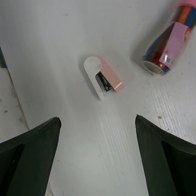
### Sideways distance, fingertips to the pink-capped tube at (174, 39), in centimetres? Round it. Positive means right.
+10

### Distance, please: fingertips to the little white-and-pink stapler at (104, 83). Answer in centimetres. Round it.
10

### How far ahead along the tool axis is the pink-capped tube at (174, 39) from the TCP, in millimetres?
111

